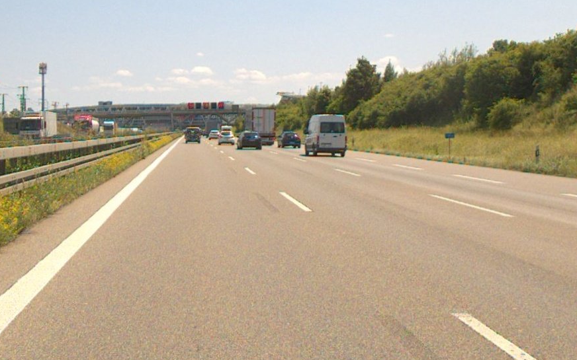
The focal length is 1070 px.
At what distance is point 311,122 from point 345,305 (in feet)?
199

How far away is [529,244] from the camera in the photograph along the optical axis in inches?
598

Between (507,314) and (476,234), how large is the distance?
288 inches

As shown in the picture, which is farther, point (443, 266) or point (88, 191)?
point (88, 191)

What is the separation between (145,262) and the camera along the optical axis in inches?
490

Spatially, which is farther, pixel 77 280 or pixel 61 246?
pixel 61 246

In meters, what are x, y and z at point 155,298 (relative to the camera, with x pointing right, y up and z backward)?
(-1.24, -1.05, -9.96)

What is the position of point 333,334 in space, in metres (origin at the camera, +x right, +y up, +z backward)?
(0.34, -1.13, -8.28)

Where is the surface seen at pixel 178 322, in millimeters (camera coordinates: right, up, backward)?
(-890, -1094, -8628)

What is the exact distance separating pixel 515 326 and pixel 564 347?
31.9 inches

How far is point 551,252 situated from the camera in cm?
1427

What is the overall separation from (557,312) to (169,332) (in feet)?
11.5

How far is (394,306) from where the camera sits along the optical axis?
9.70m

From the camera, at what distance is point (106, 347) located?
25.1 ft

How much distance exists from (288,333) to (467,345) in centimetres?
133

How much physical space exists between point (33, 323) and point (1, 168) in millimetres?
11099

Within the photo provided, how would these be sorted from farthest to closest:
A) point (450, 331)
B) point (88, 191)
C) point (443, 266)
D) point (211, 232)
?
point (88, 191) > point (211, 232) > point (443, 266) > point (450, 331)

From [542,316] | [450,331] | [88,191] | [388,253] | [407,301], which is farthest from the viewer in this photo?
[88,191]

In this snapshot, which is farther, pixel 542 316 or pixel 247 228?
pixel 247 228

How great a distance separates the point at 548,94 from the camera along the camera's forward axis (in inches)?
3150

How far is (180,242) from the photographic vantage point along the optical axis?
48.4 ft

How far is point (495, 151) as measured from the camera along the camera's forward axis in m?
61.2

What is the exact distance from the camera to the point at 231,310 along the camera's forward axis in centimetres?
924
